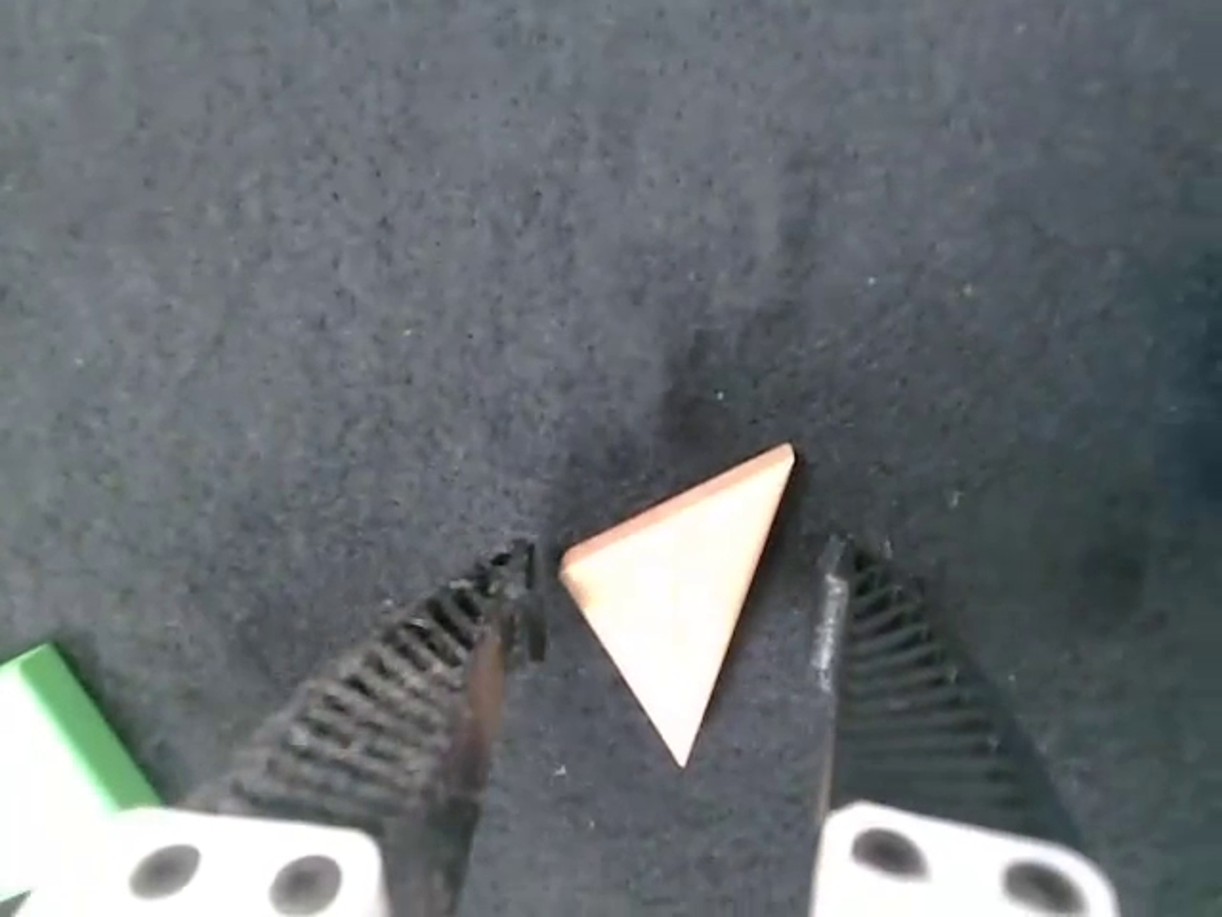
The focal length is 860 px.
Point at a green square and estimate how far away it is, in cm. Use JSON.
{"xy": [48, 767], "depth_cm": 14.1}
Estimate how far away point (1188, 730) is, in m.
0.127
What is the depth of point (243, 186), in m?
0.117
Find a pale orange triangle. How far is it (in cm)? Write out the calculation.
Pixel: (680, 574)
Endpoints: (573, 546), (742, 607)
Apparent size = sqrt((742 - 573)^2 + (607 - 546)^2) = 180 px
Physical size ≈ 2.6 cm
Distance from the camera = focal length * physical size / apparent size = 860 * 2.6 / 180 = 12.4 cm
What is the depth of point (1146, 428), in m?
0.114
